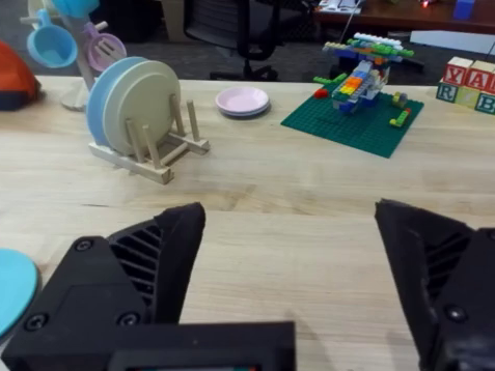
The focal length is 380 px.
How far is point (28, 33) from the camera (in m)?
3.225
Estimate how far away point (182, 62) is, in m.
2.769
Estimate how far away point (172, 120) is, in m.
0.485
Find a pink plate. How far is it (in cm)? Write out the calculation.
Position in the image: (240, 100)
Edge pixels: (215, 100), (268, 100)
Apparent size = 268 - 215 = 53 px
Actual size ≈ 7.9 cm
Distance from the camera = focal length * actual size / apparent size = 380 * 7.9 / 53 = 56.6 cm
